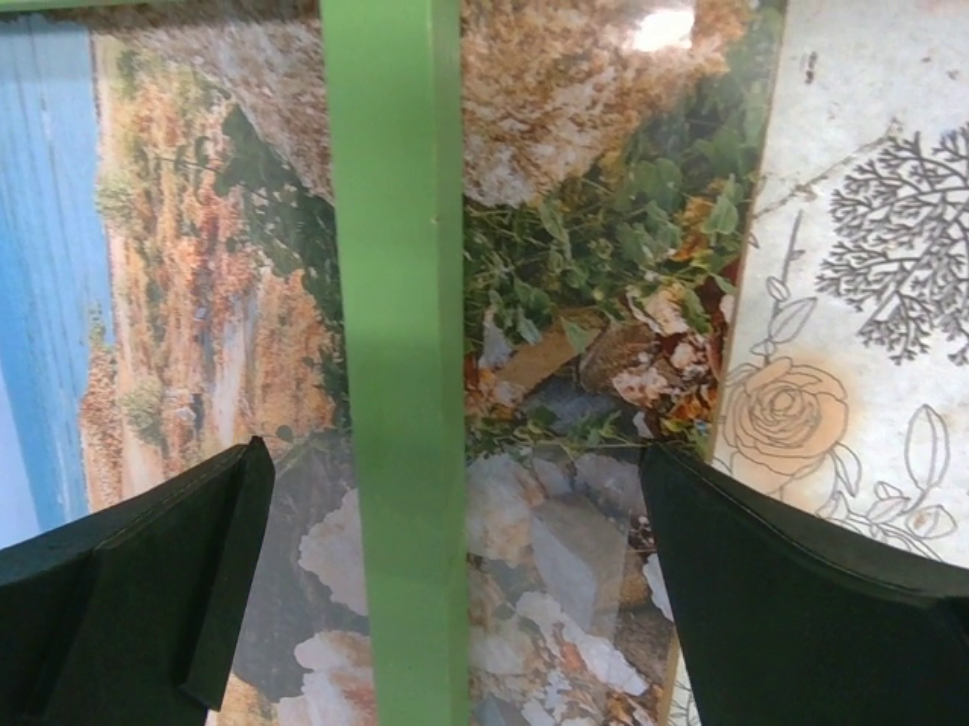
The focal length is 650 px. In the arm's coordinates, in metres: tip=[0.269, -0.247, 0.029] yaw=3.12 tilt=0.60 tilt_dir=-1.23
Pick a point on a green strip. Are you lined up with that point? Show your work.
Green strip: pixel (389, 37)
Spot straight below the gripper: (456, 451)
Gap right in the picture ≈ -0.008 m
Gap up in the picture ≈ 0.085 m
Picture right, in the arm's axes = (cos(yaw), sin(yaw)) = (cos(3.12), sin(3.12)) = (-1.000, 0.022)
Picture up, in the arm's axes = (-sin(yaw), cos(yaw)) = (-0.022, -1.000)
Move = gap right × picture right + gap up × picture up = -0.008 × (-1.000, 0.022) + 0.085 × (-0.022, -1.000) = (0.006, -0.085) m
Goal = tip + move = (0.269, -0.247) + (0.006, -0.085) = (0.275, -0.332) m
Distance to move = √(0.006² + (-0.085)²) = 0.085 m
Lined up (within 0.02 m)? 0.085 ≥ 0.02, so no
